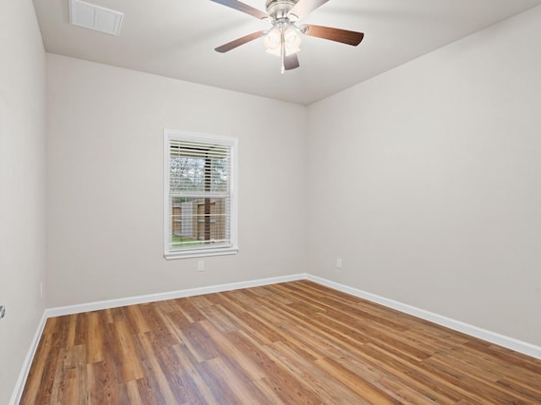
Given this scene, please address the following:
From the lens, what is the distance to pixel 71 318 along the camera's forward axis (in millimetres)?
3332

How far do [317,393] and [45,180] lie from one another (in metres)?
3.22

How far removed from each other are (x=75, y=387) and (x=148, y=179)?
235 cm

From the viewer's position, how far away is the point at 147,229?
3.90 metres

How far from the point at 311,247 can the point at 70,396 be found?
11.8 feet

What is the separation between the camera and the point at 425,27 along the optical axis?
284 cm

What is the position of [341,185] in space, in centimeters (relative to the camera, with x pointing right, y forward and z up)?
(97, 445, 23)

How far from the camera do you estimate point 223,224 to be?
4.52 m

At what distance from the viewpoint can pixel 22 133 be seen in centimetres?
213

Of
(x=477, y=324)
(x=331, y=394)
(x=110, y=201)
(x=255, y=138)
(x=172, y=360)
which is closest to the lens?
(x=331, y=394)

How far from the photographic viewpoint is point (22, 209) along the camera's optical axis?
7.05 ft

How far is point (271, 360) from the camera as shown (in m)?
2.46

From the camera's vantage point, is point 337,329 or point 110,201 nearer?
point 337,329

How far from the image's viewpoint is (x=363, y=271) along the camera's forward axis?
4086mm

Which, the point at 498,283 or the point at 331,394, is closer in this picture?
the point at 331,394

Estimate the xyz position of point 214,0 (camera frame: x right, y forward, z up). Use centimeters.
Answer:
(-34, 197, 123)

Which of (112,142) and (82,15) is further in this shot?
(112,142)

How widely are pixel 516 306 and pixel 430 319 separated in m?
0.81

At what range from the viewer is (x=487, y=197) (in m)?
2.85

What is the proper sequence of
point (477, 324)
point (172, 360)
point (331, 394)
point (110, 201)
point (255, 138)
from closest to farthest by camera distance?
point (331, 394) → point (172, 360) → point (477, 324) → point (110, 201) → point (255, 138)

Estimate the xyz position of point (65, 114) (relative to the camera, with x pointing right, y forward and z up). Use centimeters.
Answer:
(-218, 346, 94)

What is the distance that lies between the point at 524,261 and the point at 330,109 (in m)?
2.96

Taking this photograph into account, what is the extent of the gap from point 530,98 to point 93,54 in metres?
4.07
